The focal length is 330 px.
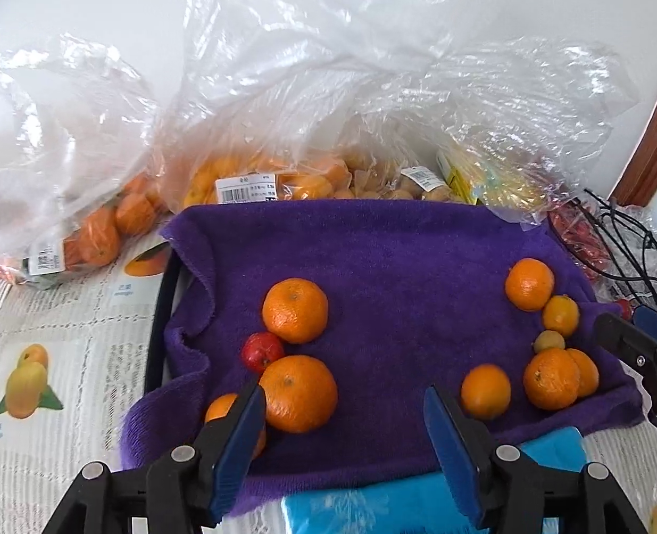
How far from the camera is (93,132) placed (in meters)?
0.14

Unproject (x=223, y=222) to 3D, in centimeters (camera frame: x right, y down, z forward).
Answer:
(-8.2, -3.6, 24.7)

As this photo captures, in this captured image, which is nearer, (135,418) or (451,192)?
(135,418)

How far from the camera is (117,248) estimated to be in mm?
252

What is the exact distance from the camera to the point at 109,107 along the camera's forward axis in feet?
0.45

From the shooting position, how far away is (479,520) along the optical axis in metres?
0.05

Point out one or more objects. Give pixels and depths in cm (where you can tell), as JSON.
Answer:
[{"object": "table", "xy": [58, 319]}, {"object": "purple terry towel", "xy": [377, 255], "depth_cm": 26.9}]

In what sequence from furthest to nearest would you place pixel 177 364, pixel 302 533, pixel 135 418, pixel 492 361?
1. pixel 492 361
2. pixel 177 364
3. pixel 135 418
4. pixel 302 533

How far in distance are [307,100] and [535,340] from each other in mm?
250

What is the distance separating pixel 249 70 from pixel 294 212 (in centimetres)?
11.9

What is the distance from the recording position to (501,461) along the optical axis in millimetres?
62

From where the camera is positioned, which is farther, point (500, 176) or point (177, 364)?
point (500, 176)

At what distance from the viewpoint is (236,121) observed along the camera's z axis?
8.37 inches

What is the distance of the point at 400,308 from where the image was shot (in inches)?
9.20

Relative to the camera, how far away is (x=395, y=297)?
0.24 m

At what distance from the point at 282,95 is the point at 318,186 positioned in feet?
0.28

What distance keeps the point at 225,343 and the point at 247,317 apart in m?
0.03

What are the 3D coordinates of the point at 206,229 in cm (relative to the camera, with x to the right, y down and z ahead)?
(-9.5, -3.1, 24.3)
